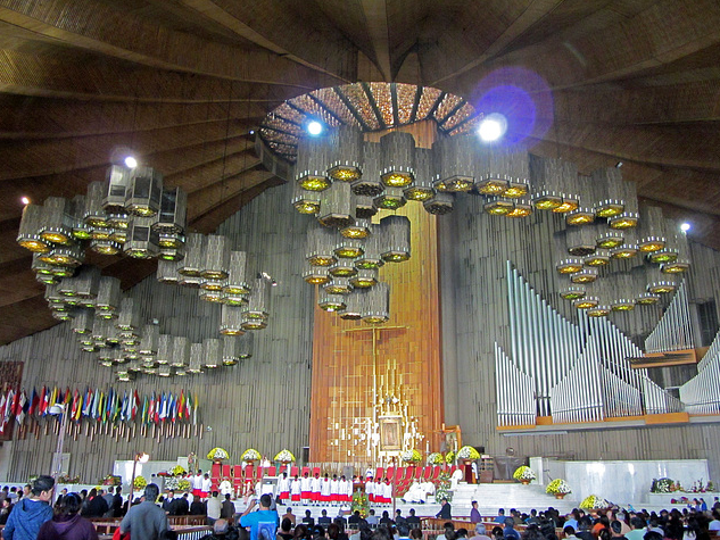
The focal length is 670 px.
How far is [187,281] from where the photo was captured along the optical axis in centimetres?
1857

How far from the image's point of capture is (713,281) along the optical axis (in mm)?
20244

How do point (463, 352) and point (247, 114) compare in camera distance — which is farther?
point (463, 352)

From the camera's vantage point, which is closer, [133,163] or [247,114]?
[133,163]

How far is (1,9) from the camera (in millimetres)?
10390

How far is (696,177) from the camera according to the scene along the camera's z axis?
1754cm

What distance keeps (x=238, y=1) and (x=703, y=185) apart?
12732mm

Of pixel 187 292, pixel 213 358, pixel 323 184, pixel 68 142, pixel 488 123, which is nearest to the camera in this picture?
pixel 323 184

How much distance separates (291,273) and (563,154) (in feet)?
44.7

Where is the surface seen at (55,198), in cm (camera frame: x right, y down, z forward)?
(-738, -173, 1615)

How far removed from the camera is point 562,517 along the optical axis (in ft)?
39.9

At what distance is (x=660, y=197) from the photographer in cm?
1855

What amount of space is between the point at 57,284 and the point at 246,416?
32.1ft

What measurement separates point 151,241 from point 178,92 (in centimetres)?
372

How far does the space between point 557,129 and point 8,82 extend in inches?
490

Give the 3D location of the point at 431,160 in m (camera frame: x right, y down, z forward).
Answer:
(1.56, -2.38, 14.52)

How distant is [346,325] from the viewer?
26.0 metres

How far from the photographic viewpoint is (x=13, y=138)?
15.1 m

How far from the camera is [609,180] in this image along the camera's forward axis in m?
14.8

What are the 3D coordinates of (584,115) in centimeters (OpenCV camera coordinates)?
(532, -367, 1586)

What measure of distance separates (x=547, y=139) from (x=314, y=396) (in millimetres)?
13456

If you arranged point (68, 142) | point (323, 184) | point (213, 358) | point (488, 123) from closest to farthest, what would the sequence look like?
point (323, 184), point (68, 142), point (488, 123), point (213, 358)

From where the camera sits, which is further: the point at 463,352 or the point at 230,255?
the point at 463,352
